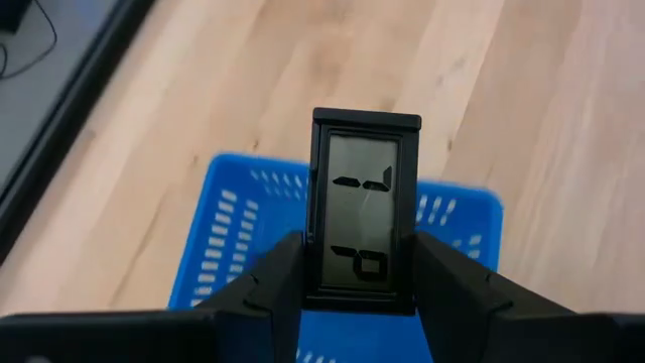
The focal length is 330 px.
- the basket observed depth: 0.212 m.
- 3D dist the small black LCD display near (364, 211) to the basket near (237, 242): 0.136 m.
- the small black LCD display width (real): 0.034 m.
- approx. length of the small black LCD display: 0.061 m.
